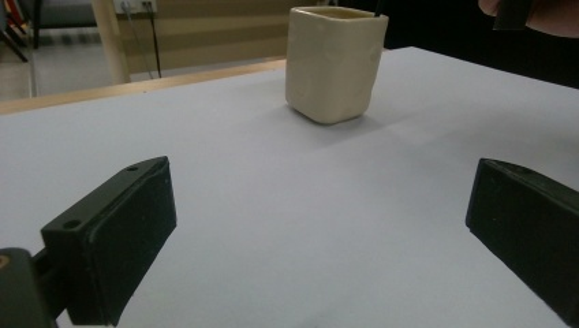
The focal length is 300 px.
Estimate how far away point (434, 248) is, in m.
0.193
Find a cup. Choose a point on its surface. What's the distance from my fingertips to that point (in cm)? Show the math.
Where the fingertips would meet: at (316, 180), depth ≈ 11.2 cm
Cup: at (336, 33), depth ≈ 26.6 cm
Forward = object depth − fingertip depth = 26.6 − 11.2 = 15.4 cm
Right of the fingertips ≈ 3.3 cm
Down from the fingertips ≈ -12.4 cm
Total distance = √(forward² + right² + down²) = √(15.4² + 3.3² + (-12.4)²) = 20.0 cm
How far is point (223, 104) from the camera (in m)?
0.357
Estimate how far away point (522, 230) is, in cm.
7.5
